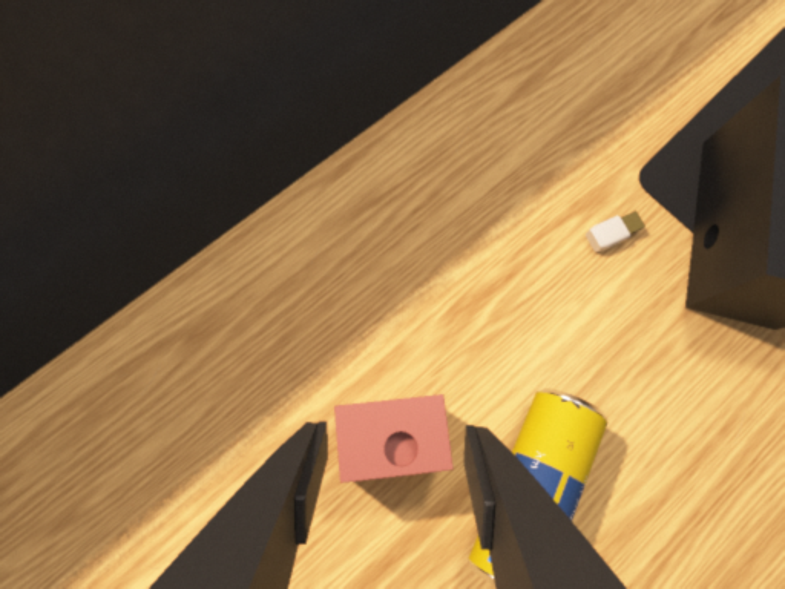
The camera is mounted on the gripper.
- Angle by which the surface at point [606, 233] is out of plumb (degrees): 88 degrees
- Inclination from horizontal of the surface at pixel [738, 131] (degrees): 90 degrees
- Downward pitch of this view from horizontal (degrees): 75 degrees
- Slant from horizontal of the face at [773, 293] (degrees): 90 degrees
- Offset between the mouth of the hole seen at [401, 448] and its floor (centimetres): 1.1 centimetres
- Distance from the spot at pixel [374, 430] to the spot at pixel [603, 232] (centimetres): 25.0 centimetres
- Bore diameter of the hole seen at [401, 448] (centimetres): 2.2 centimetres
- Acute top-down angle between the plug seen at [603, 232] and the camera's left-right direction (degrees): 25 degrees
